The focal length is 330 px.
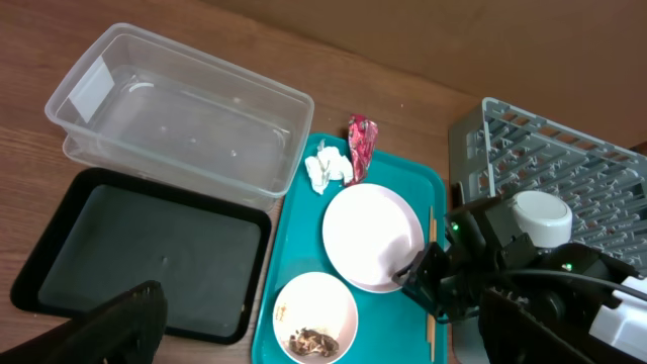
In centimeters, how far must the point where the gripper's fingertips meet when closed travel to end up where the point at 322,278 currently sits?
39.8

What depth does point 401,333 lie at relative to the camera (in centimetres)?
52.2

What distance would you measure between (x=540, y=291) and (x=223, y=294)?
0.384 m

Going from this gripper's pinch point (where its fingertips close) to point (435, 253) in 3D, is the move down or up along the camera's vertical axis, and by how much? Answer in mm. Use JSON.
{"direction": "down", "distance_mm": 65}

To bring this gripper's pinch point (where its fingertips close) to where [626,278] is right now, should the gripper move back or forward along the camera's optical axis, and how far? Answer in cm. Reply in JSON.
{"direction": "forward", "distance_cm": 19.6}

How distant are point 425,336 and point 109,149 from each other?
0.542m

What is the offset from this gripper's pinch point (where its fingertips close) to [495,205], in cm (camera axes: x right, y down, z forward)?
(19.1, -0.8, 26.8)

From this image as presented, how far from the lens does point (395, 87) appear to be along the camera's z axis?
73.9 centimetres

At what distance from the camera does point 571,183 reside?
29.76 inches

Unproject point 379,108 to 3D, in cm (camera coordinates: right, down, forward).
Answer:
(11.6, -15.8, 69.8)

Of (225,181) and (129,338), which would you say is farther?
(225,181)

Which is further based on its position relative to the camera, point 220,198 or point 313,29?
point 313,29

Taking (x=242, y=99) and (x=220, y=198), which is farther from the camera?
(x=242, y=99)

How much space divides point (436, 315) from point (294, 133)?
35.9cm

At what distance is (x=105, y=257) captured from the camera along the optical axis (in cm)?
43.6

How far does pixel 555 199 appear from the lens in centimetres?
59.6

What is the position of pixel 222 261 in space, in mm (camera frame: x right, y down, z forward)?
(-149, 115, 480)

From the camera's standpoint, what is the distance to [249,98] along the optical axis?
548 millimetres

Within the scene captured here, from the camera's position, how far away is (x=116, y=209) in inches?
18.20

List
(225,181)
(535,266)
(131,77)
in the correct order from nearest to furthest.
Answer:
1. (535,266)
2. (225,181)
3. (131,77)

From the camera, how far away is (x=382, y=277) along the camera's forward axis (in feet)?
1.791

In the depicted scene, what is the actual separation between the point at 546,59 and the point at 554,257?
0.549m

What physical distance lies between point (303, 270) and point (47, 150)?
412mm

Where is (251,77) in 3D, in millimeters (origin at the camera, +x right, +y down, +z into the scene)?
(-114, -163, 506)

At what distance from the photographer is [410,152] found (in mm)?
678

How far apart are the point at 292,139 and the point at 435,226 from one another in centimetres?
31.1

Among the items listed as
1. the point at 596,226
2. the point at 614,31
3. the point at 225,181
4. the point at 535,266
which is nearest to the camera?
the point at 535,266
